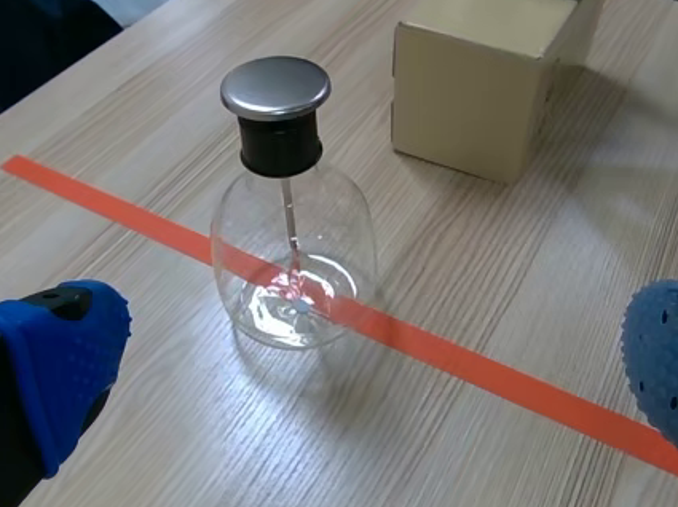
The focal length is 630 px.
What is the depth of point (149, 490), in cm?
32.1
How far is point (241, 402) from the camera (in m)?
0.350
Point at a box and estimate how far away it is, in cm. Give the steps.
Position in the image: (484, 45)
Opposite edges: (410, 13), (551, 90)
Size in pixels = sqrt((551 - 410)^2 + (90 - 13)^2) = 161 px
Actual size ≈ 10.6 cm
Distance from the camera = focal length * actual size / size in pixels = 630 * 10.6 / 161 = 41.5 cm
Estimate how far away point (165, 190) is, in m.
0.469
